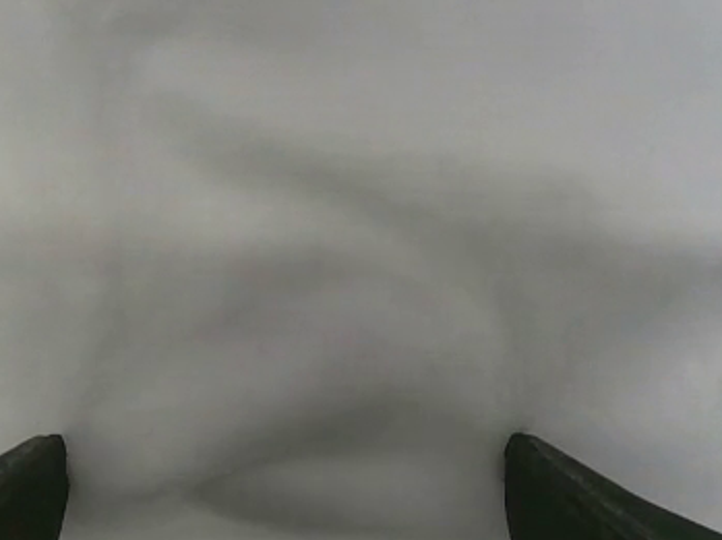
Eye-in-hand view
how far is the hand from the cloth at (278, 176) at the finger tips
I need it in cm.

5.1

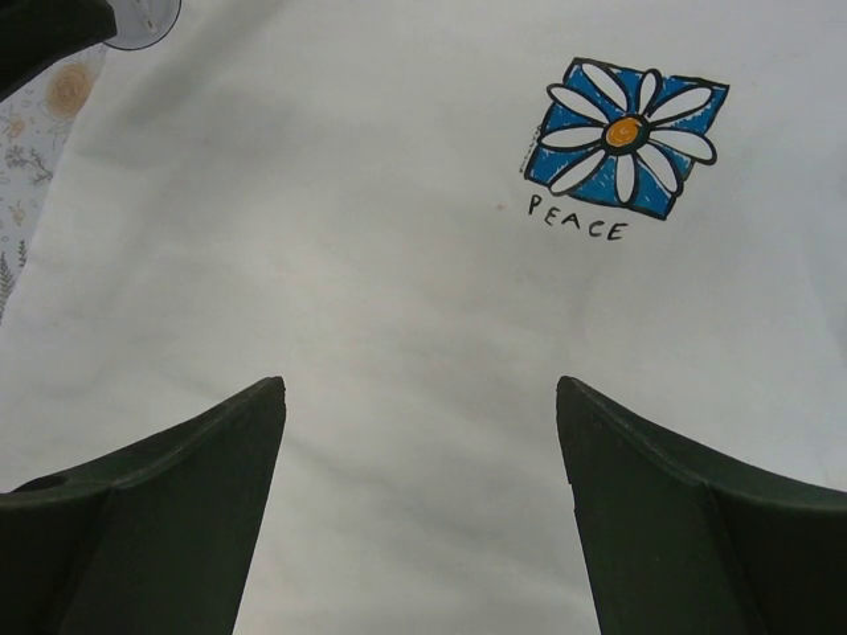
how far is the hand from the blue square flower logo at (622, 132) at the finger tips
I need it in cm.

17.9

